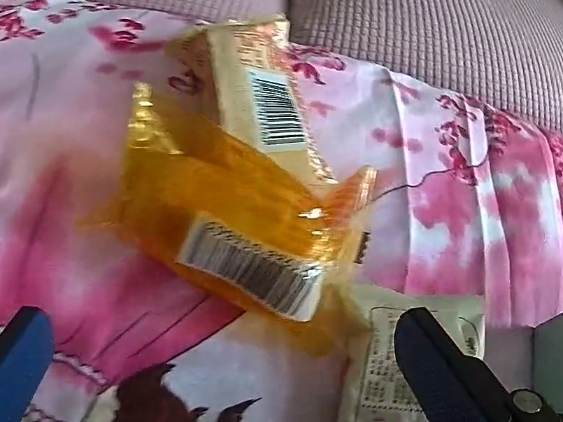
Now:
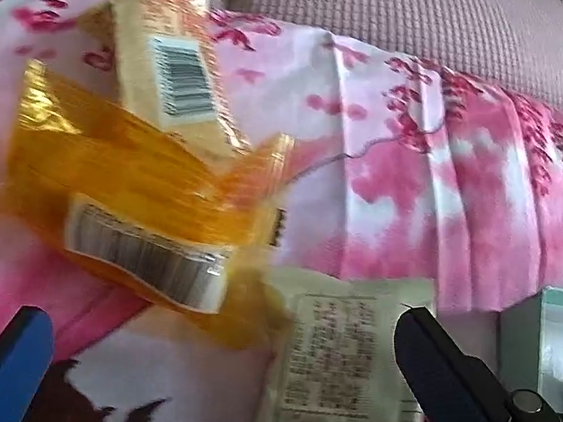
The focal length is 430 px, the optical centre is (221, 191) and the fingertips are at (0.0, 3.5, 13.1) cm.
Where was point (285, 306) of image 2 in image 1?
[363, 316]
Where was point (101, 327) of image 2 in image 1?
[197, 334]
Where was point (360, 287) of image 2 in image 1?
[424, 302]
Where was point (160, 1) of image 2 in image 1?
[250, 35]
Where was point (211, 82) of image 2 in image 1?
[299, 114]
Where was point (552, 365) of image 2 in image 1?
out of view
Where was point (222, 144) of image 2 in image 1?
[310, 171]
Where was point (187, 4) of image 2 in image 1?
[271, 39]
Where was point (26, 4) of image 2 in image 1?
[103, 22]
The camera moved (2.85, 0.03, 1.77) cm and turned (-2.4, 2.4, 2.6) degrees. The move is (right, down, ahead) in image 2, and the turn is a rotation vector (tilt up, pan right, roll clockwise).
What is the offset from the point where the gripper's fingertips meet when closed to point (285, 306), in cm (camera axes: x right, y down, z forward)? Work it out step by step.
Match in image 1: (363, 316)
Lens distortion: too large to triangulate
Estimated depth ~ 14.0 cm
Right of the camera = (x - centre x) * depth / focal length = (285 - 221) * 14.0 / 430 = 2.1 cm
Down from the camera = (y - centre y) * depth / focal length = (306 - 191) * 14.0 / 430 = 3.7 cm
Offset = (right, down, depth) - fingertips = (2.1, 3.7, 14.0) - (0.0, 3.5, 13.1) = (2.1, 0.2, 0.9) cm
Is that point where the fingertips would close? maybe
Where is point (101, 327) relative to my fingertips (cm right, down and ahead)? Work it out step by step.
Match in image 1: (197, 334)
Lens distortion: too large to triangulate
Estimated depth ~ 14.2 cm
Right of the camera ~ -4.2 cm
Down from the camera ~ 4.8 cm
Offset = (right, down, depth) - fingertips = (-4.2, 4.8, 14.2) - (0.0, 3.5, 13.1) = (-4.2, 1.3, 1.1) cm
Is that point where the fingertips would close? maybe
